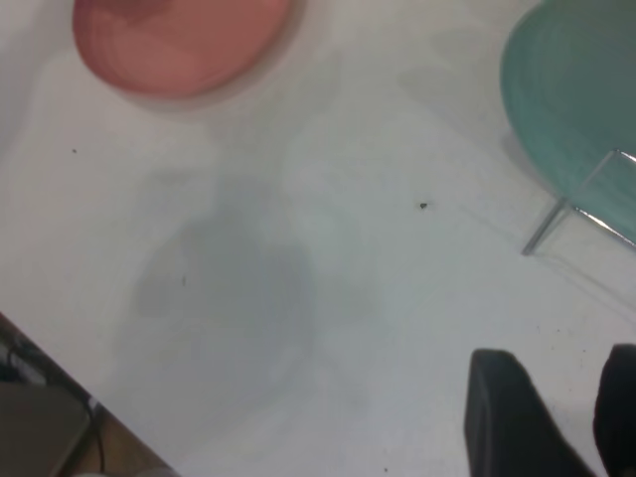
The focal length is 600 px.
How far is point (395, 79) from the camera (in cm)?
45.3
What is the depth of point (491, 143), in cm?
42.0
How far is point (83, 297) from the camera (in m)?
0.466
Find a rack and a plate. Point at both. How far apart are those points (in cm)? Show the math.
Rack: at (586, 200), depth: about 38.0 cm
Plate: at (179, 41), depth: about 51.2 cm
Offset across the image: about 31.7 cm
Depth offset = 51.2 - 38.0 = 13.2 cm
Total distance = sqrt(offset across the image^2 + depth offset^2) = sqrt(31.7^2 + 13.2^2) = 34.3 cm
